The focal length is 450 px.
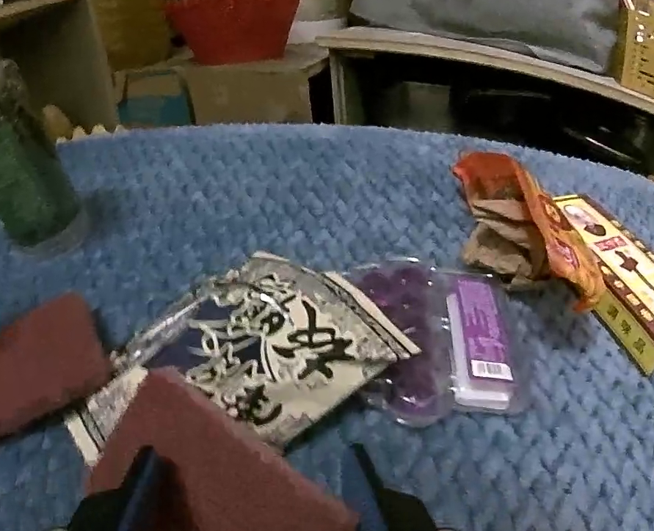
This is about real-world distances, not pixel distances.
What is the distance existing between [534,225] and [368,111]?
0.667m

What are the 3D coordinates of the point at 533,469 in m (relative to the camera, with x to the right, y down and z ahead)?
(0.076, 0.068, 0.137)

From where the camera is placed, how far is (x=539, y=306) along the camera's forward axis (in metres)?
0.207

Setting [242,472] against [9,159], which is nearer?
[242,472]

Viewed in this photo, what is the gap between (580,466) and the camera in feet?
0.448

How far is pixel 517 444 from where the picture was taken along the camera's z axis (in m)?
0.146

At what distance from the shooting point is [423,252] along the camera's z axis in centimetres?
23.5

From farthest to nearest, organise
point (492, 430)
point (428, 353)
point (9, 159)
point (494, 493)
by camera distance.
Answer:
point (9, 159) > point (428, 353) > point (492, 430) > point (494, 493)

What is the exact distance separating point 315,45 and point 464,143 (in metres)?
0.544

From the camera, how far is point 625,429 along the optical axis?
0.484 feet

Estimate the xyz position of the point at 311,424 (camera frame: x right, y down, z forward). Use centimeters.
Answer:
(-0.5, 5.6, 15.3)

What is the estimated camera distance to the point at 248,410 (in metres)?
0.136

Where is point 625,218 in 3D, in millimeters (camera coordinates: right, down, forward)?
(215, -42, 272)

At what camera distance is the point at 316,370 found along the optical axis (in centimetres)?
14.4

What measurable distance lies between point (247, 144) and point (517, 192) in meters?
0.208

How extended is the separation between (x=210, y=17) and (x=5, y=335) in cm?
60.9

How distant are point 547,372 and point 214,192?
8.73 inches

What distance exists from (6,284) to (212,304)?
0.151 meters

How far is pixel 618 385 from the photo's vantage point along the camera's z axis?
0.167m

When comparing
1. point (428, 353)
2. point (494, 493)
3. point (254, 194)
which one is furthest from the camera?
point (254, 194)

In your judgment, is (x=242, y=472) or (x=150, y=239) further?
(x=150, y=239)

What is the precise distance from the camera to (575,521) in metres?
0.119

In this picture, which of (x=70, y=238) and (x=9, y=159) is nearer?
(x=9, y=159)
